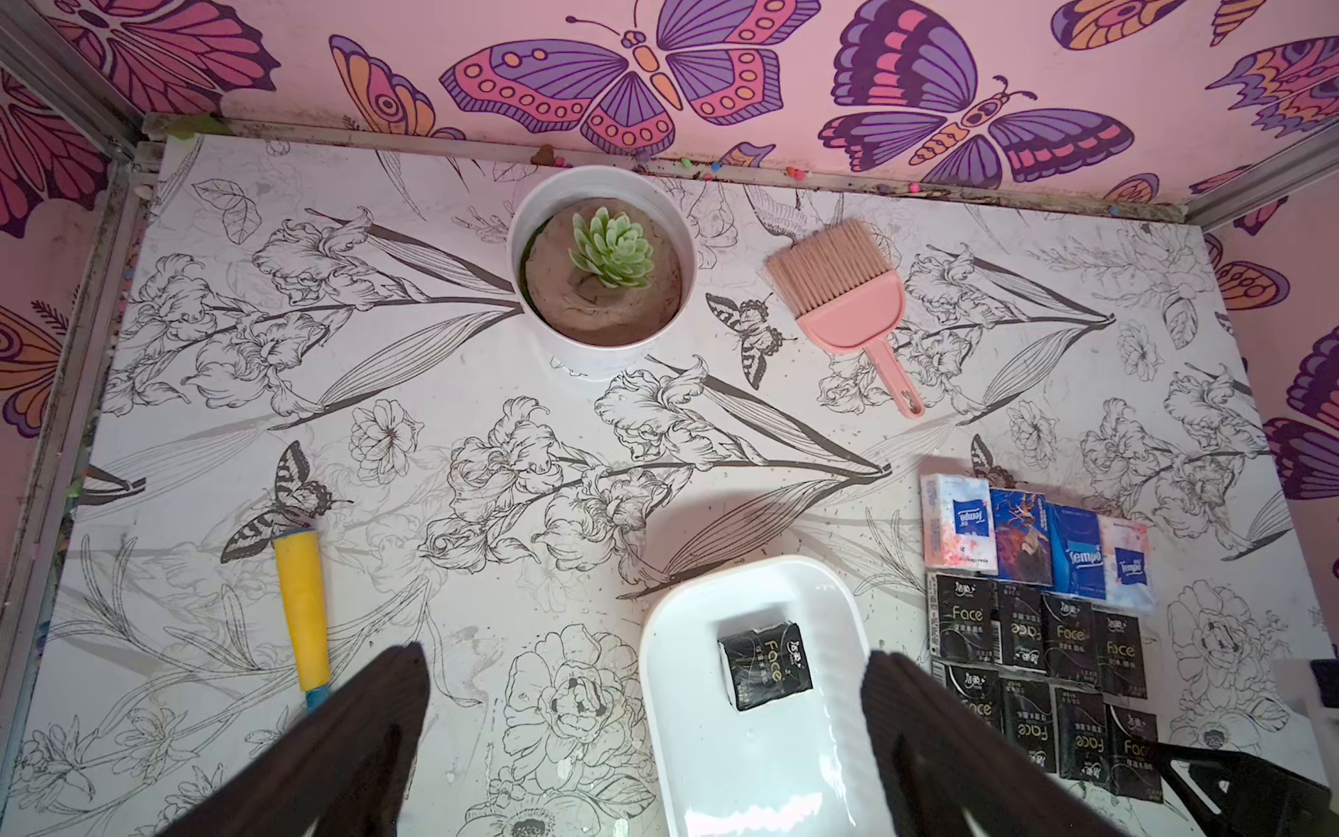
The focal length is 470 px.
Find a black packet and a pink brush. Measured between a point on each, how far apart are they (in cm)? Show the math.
Black packet: pixel (764, 655), depth ~ 35.9 cm
Pink brush: pixel (839, 286), depth ~ 46.3 cm
Gap across the image ~ 30.6 cm
Depth gap = 46.3 - 35.9 = 10.4 cm
Total distance = sqrt(gap across the image**2 + depth gap**2) = sqrt(30.6**2 + 10.4**2) = 32.3 cm
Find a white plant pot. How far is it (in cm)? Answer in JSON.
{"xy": [593, 181], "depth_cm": 33.6}
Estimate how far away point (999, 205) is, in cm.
54.2
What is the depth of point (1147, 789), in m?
0.38
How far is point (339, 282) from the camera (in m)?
0.40
